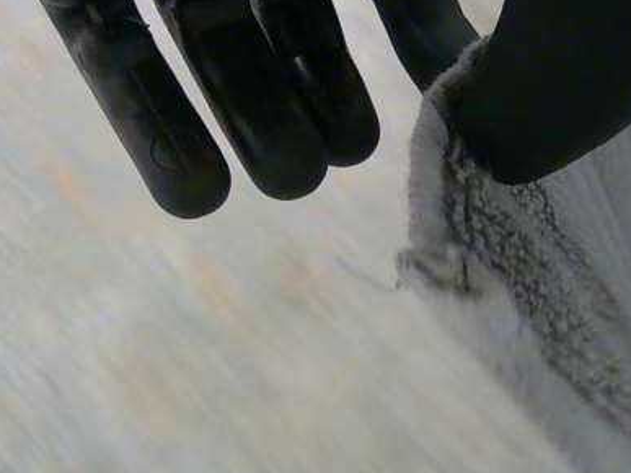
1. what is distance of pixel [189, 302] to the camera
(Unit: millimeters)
Pixel [189, 302] sits about 513 mm away.
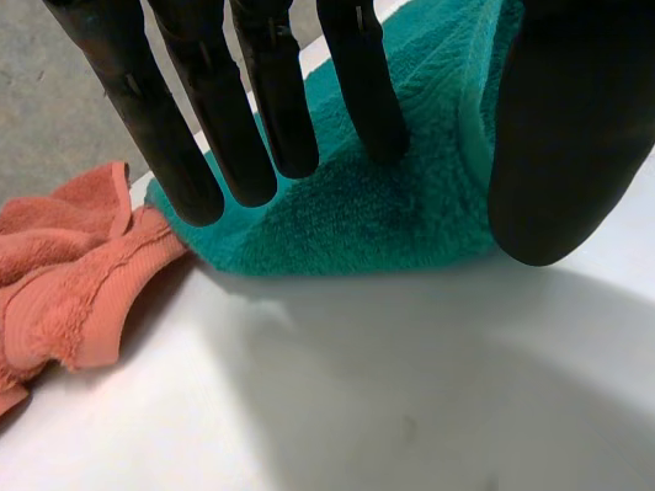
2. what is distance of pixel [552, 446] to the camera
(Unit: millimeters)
Pixel [552, 446] sits about 99 mm away.
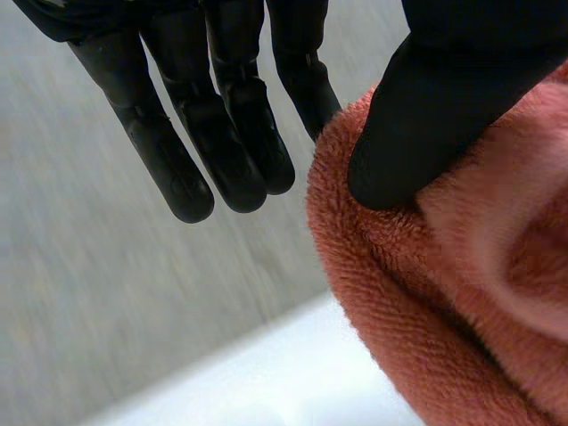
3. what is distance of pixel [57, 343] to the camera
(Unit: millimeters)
Pixel [57, 343] sits about 461 mm away.
